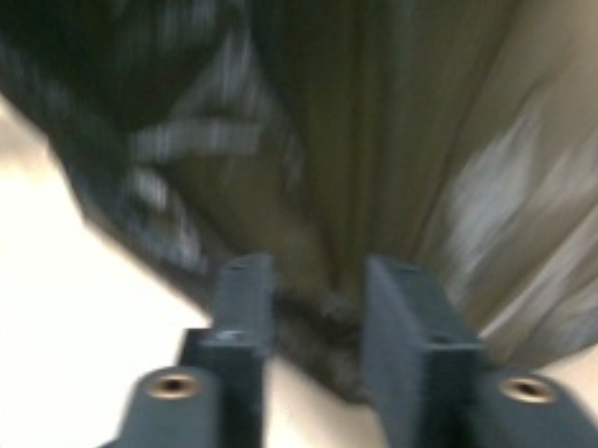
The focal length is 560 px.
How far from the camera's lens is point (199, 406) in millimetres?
63

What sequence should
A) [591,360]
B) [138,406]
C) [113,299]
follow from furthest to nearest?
[113,299] → [591,360] → [138,406]

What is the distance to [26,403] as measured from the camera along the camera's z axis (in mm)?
223

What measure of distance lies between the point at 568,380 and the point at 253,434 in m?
0.152

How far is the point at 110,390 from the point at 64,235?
124 mm

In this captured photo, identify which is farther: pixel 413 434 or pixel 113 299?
pixel 113 299

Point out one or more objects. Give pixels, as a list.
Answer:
- bag (487, 115)

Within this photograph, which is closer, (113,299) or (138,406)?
(138,406)

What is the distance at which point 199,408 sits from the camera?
6.3 centimetres

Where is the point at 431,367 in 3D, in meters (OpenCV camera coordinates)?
(0.017, 0.018, 0.071)

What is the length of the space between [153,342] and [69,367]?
1.53 inches

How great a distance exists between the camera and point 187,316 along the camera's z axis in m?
0.244

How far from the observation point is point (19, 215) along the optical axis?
13.26 inches

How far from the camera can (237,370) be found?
0.072m

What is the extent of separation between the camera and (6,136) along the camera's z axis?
42.8 cm

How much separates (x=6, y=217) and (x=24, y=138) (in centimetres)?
10.4

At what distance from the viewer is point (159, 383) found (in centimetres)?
6.8

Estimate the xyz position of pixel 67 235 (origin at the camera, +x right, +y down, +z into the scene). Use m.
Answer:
(-0.133, 0.007, 0.310)
